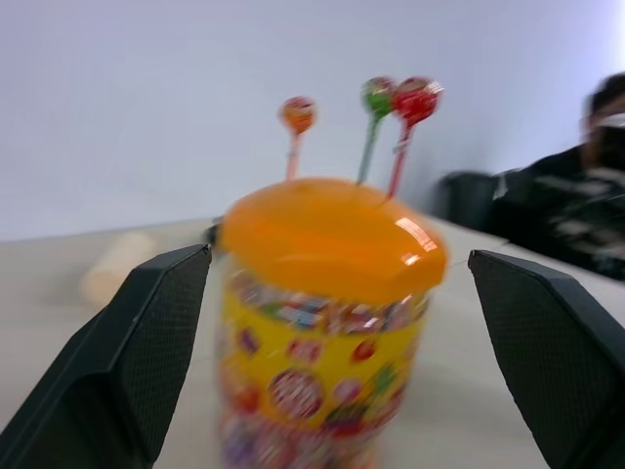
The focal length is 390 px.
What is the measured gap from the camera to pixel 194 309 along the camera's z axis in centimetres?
9.2

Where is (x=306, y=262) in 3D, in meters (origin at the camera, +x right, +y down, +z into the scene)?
(-0.003, 0.012, 0.178)

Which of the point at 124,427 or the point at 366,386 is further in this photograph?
the point at 366,386

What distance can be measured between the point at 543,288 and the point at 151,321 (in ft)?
0.235

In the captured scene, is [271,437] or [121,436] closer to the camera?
[121,436]

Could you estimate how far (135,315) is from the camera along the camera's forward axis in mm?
64

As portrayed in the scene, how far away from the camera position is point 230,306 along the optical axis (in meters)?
0.210

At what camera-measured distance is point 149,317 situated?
0.215ft

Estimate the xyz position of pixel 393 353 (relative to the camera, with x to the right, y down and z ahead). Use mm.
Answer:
(42, 60, 199)

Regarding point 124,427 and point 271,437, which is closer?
point 124,427

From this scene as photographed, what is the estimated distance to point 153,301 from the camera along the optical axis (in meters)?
0.067

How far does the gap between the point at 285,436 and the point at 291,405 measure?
24 millimetres

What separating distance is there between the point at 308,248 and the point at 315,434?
4.14 inches

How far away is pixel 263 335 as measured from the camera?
195 millimetres

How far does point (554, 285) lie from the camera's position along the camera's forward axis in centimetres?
7.2

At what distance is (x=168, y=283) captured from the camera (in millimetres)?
74

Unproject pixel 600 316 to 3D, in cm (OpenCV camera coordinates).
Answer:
(4.9, 1.4, 6.5)

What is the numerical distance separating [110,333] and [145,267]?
0.018 meters

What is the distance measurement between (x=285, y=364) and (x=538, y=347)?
5.54 inches

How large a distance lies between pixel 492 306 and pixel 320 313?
0.333 ft

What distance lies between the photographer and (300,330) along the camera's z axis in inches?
7.39
